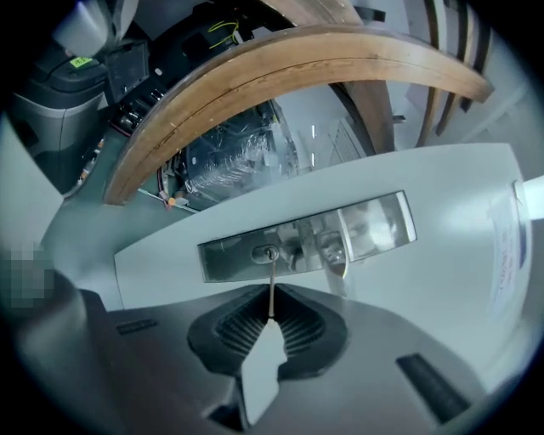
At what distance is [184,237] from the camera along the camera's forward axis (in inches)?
8.72

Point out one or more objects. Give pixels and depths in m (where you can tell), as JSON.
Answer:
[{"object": "keyhole", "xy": [270, 252], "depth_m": 0.166}, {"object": "door", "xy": [443, 256]}, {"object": "metal lock plate", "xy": [373, 225], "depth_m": 0.136}, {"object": "key", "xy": [271, 301], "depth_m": 0.097}]

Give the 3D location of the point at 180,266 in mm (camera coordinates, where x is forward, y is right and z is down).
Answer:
(219, -188, 99)

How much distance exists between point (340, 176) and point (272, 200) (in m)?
0.100

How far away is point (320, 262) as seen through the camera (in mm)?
148

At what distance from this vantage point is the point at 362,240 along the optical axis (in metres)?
0.138

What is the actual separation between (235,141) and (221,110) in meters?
0.435

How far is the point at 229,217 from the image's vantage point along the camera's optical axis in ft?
0.645

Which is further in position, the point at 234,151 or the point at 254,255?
the point at 234,151

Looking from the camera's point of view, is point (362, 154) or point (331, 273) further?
point (362, 154)

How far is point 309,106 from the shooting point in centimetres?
217.5

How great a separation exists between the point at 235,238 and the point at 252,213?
0.045 metres

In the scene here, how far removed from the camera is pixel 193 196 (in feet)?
3.051

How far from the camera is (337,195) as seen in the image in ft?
0.521

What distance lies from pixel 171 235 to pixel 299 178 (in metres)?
0.280

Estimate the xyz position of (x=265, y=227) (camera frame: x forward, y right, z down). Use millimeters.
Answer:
(177, -11, 13)

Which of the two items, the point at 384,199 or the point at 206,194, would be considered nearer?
the point at 384,199

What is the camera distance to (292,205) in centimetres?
17.4
